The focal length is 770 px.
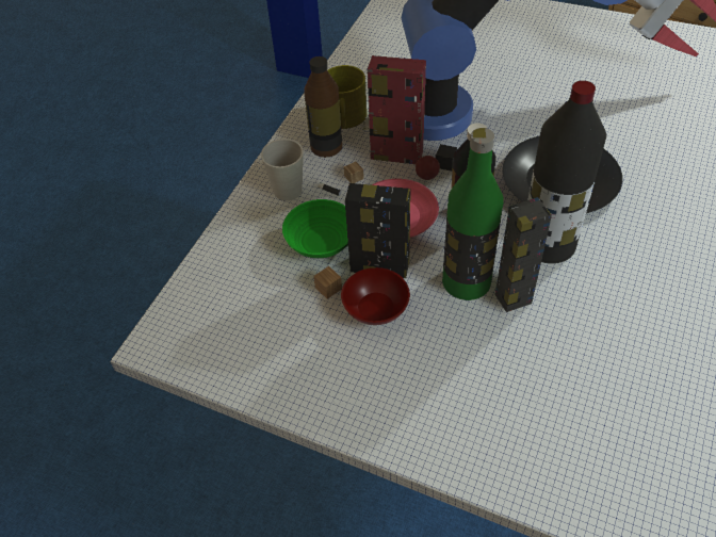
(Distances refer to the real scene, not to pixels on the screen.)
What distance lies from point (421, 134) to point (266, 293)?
1.298ft

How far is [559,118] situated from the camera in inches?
42.04

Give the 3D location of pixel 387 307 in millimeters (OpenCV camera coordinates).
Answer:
(45, 60, 1203)

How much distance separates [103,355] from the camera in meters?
2.305

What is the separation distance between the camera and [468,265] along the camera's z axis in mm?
1146

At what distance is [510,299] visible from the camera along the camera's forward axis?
3.840ft

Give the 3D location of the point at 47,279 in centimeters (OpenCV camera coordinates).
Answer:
(-102.5, 3.7, 250.2)

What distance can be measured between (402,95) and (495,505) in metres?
0.665

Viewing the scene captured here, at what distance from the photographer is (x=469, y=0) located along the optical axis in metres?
1.260

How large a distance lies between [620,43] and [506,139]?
37.8 centimetres

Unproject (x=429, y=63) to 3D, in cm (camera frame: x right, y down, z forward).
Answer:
(12.1, -34.7, 132.0)

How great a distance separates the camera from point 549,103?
1496 millimetres

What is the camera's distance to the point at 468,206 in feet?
3.483

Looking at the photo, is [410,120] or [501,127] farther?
[501,127]

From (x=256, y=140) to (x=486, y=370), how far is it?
1954 millimetres

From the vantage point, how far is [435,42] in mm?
1288

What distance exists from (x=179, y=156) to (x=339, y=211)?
170.6 centimetres

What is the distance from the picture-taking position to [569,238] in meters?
1.208

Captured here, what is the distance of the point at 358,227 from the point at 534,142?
427 millimetres
